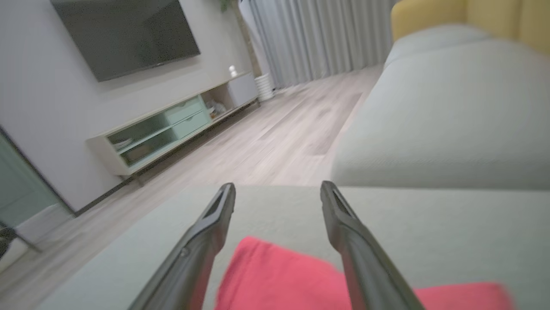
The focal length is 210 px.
Between the spot at pixel (479, 226) and the low cabinet at (171, 125), what's the distance, in cm? Answer in a sentence.
My estimate is 222 centimeters.

what's the real distance the spot at pixel (480, 122) to the spot at pixel (82, 203)
(in cm) Tell me briefly.
About 246 centimeters.

How far is the low cabinet at (171, 125) from me, looking through this camera, in cm? Tell me briefly.
Maybe 201 centimeters.

So how far away from us is the wall-mounted television at (124, 34) in this picture, in cm? Tell me briefly.
Maybe 188 centimeters.

I want to know how far the spot at pixel (269, 123) is from the camera. (in cm) Tell me briefly.
Around 219 centimeters.

